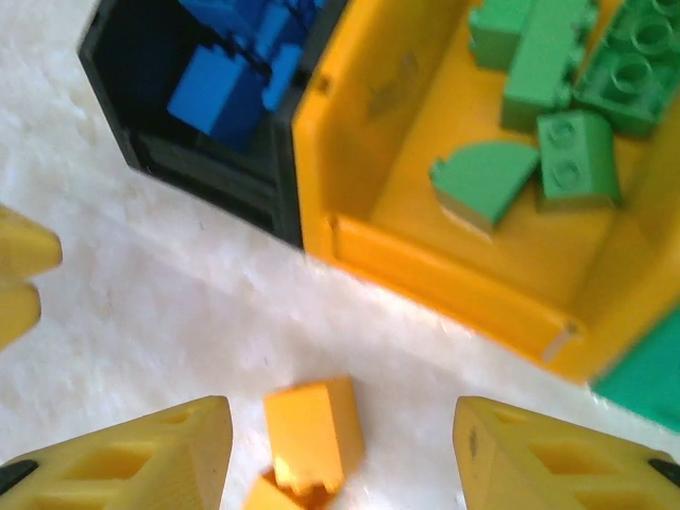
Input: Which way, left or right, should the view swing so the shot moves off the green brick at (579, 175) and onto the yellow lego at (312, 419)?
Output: left
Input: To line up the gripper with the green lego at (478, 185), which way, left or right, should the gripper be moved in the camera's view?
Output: right
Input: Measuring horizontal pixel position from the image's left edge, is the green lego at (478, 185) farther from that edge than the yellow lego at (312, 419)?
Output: yes
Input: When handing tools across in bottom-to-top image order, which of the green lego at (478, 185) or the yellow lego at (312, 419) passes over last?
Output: the green lego
